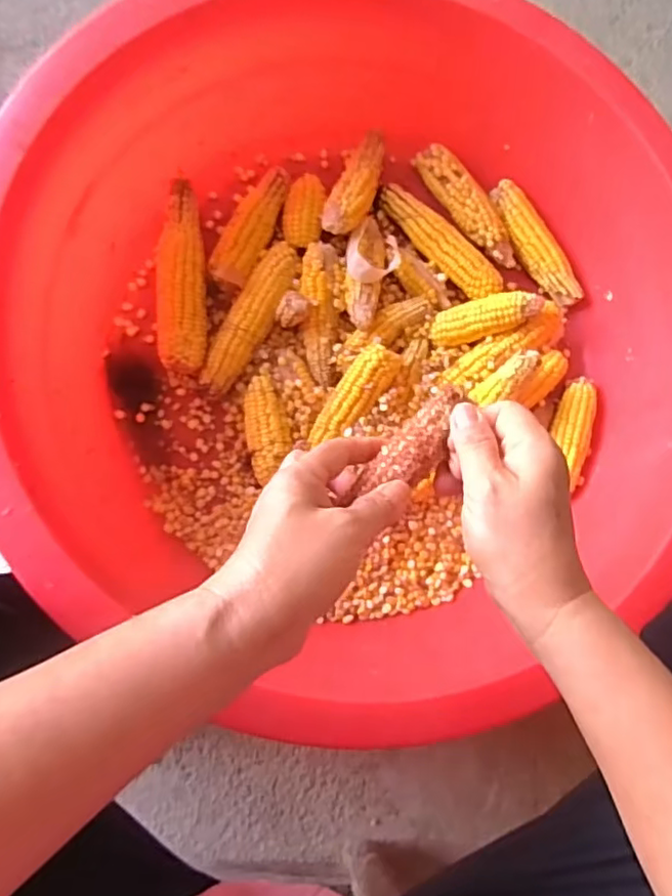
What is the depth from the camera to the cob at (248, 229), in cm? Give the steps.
Opposite edges: (283, 170), (217, 283)
Real size parallel to the image plane ≈ 14.2 cm
Apparent size = sqrt((283 - 217)^2 + (283 - 170)^2) = 131 px
Focal length ≈ 630 px
Depth = focal length * real size / apparent size = 630 * 14.2 / 131 = 68.3 cm
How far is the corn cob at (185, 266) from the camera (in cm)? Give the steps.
Opposite edges: (182, 180), (181, 374)
Real size parallel to the image plane ≈ 20.3 cm
Apparent size = sqrt((182 - 181)^2 + (374 - 180)^2) = 194 px
Depth = focal length * real size / apparent size = 630 * 20.3 / 194 = 65.9 cm
